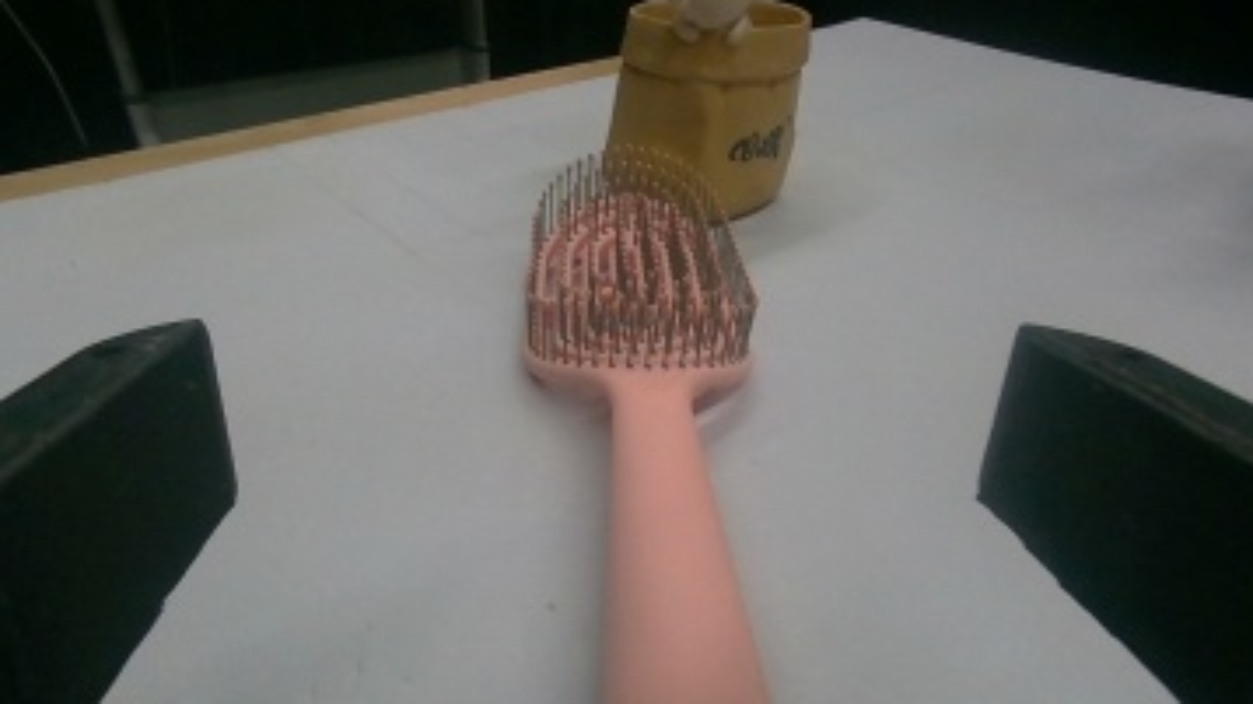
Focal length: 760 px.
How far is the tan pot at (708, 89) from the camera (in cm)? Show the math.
Actual size ≈ 7.3 cm
Edges: (616, 86), (792, 115)
Apparent size = √((792 − 616)² + (115 − 86)²) = 178 px
Distance from the camera = focal length × actual size / apparent size = 760 × 7.3 / 178 = 31.2 cm
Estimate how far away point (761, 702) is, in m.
0.122
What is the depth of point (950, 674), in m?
0.157
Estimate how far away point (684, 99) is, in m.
0.294
